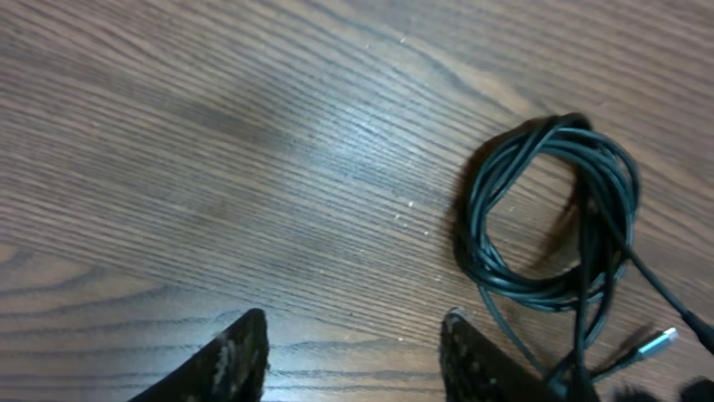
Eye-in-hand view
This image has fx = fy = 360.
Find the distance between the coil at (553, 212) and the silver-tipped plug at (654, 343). 0.132 m.
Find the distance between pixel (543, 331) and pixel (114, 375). 0.250 m.
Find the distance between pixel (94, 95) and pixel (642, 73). 0.309 m.
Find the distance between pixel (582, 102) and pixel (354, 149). 0.146 m.
